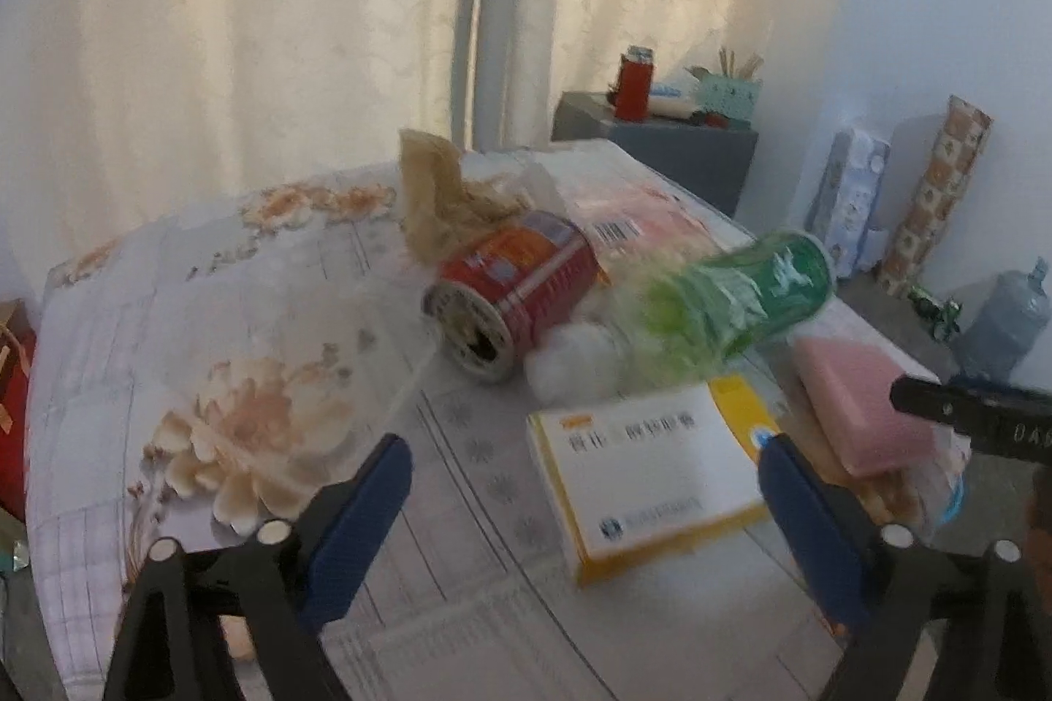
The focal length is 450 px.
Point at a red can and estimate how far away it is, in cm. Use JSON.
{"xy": [520, 282], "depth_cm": 21.8}
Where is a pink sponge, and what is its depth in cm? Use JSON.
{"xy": [849, 377], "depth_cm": 23.6}
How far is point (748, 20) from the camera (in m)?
1.161
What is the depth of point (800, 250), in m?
0.280
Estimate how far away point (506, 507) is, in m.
0.188
